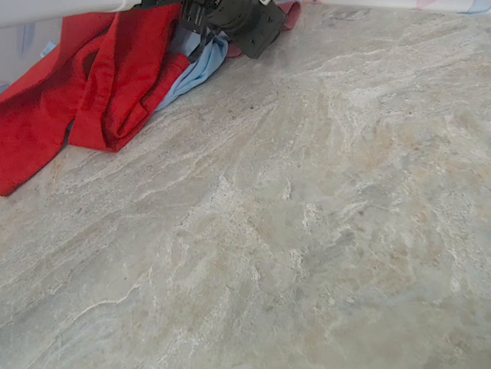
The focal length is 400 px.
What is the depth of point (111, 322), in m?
0.380
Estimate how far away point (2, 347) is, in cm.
39.1
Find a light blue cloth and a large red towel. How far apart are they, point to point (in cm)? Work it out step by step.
Light blue cloth: at (182, 45), depth ≈ 56.1 cm
Large red towel: at (99, 84), depth ≈ 52.7 cm
Offset in the image plane ≈ 11.9 cm
Depth offset = 56.1 − 52.7 = 3.4 cm
Total distance = √(offset in the image plane² + depth offset²) = √(11.9² + 3.4²) = 12.4 cm
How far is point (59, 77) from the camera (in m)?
0.550
